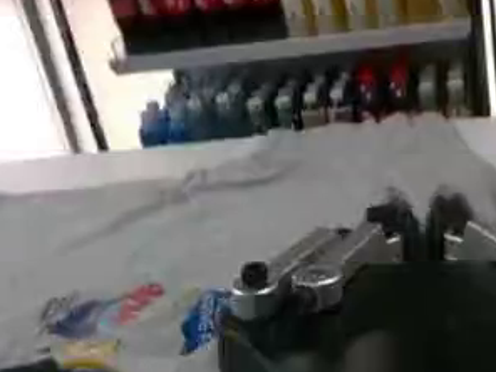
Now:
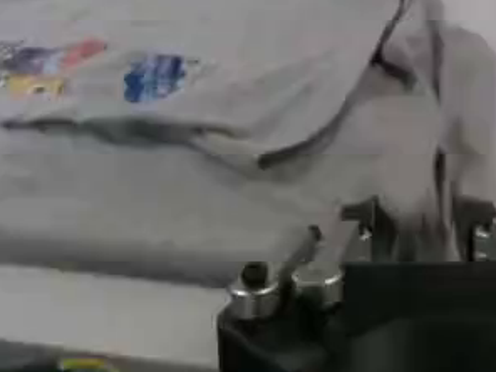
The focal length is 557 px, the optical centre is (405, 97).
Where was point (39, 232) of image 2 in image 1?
out of view
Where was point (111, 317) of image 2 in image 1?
out of view
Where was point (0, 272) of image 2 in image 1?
out of view
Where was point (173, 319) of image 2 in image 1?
out of view
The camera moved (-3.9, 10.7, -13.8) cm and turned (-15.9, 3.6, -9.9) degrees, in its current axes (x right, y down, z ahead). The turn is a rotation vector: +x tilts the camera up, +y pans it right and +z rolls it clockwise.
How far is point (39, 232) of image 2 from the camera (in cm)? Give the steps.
Same point in image 1: out of view, so can't triangulate
Depth ≈ 25.3 cm
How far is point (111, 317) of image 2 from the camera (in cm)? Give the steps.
Same point in image 1: out of view, so can't triangulate
Depth ≈ 22.3 cm
